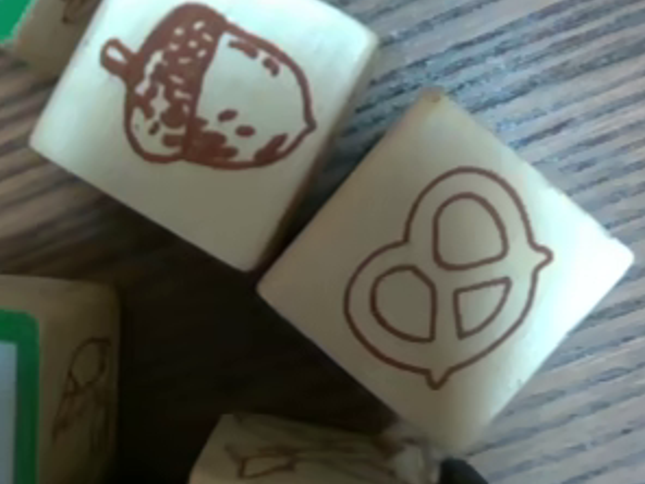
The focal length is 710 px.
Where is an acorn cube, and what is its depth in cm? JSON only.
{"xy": [203, 86], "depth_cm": 7.8}
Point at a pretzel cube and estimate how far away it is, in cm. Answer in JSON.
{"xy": [441, 271], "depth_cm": 7.6}
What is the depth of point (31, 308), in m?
0.083
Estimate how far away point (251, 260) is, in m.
0.079
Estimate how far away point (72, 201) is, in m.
0.110
